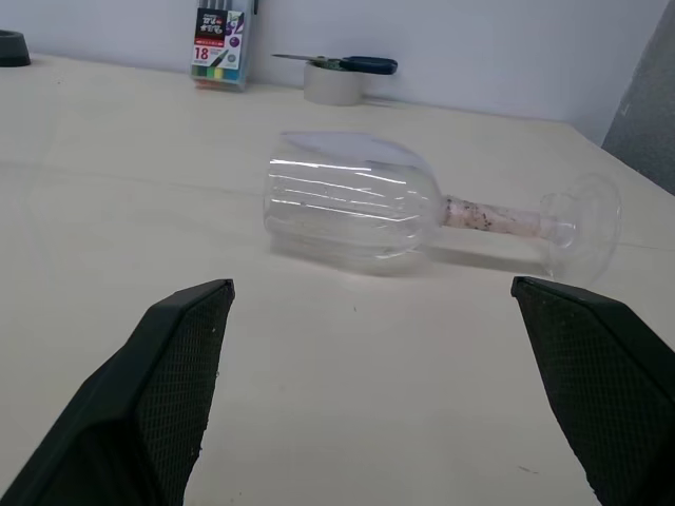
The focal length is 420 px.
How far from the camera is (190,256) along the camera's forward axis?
0.810 ft

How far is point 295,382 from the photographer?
0.174m

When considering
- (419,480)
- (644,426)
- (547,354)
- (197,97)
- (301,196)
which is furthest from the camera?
(197,97)

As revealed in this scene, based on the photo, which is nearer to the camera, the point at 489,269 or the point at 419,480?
the point at 419,480

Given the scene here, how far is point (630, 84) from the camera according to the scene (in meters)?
0.648

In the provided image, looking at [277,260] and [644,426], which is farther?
[277,260]

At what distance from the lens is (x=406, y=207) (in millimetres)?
234

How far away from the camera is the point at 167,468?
66 millimetres

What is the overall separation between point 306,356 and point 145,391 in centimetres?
13.1

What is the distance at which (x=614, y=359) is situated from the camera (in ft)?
0.223

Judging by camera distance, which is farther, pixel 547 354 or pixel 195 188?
pixel 195 188

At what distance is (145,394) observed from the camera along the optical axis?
0.060 m

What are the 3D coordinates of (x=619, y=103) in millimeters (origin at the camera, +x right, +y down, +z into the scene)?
(470, -247, 666)

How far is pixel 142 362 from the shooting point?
64mm

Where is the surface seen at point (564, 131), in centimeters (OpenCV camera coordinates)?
(36.4, -19.3, 63.9)

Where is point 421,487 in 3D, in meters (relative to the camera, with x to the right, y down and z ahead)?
(0.030, 0.077, 0.137)

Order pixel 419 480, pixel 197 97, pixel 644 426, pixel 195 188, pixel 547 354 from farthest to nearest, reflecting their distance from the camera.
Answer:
pixel 197 97
pixel 195 188
pixel 419 480
pixel 547 354
pixel 644 426

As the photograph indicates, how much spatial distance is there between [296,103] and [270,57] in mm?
140

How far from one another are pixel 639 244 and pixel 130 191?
0.382m

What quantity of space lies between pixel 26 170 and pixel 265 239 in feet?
0.681

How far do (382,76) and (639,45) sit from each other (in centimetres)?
39.3

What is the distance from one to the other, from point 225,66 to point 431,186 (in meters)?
0.459

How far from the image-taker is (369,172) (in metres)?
0.232
